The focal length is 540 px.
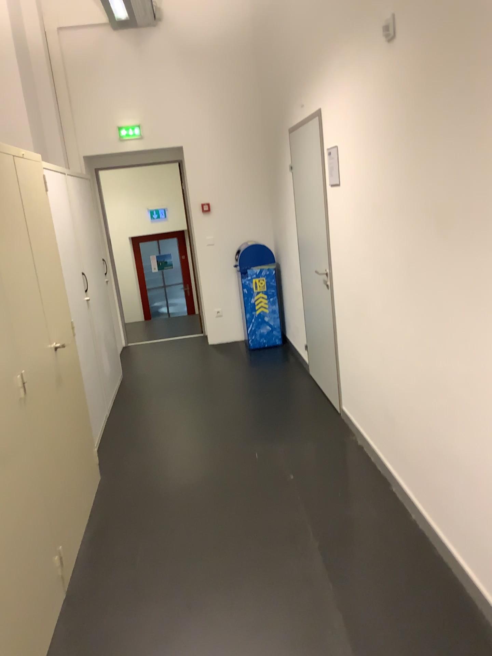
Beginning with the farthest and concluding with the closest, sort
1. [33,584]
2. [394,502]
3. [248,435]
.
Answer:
[248,435], [394,502], [33,584]

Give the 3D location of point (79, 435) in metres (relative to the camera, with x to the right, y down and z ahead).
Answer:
(-0.91, 0.63, 2.98)

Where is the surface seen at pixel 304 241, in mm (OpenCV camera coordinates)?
(479, -637, 4336)

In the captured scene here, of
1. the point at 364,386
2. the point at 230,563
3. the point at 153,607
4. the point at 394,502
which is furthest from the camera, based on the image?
the point at 364,386

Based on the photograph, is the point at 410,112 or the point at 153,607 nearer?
the point at 410,112

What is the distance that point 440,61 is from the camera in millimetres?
1761

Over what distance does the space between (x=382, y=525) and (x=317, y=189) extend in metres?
2.15

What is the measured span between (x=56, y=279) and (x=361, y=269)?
160 centimetres

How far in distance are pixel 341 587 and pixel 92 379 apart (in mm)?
2356

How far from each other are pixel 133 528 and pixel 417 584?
1.38 m

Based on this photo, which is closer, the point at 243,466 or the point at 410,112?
the point at 410,112

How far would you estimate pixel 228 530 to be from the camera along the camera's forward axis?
8.73 feet

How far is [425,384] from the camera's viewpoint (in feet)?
7.36

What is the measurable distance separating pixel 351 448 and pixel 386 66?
2.16 m

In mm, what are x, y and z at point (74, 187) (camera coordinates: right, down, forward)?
(-1336, -1048, 4262)

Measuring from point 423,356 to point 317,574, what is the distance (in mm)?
1018

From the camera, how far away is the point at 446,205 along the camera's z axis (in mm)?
1855

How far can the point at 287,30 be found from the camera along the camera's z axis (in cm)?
391

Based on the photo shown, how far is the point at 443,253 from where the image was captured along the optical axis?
1931mm

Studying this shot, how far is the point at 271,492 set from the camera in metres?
2.97

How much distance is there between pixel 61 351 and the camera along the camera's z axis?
2.77 metres

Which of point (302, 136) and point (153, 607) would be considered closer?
point (153, 607)

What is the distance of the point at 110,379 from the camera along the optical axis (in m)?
4.62
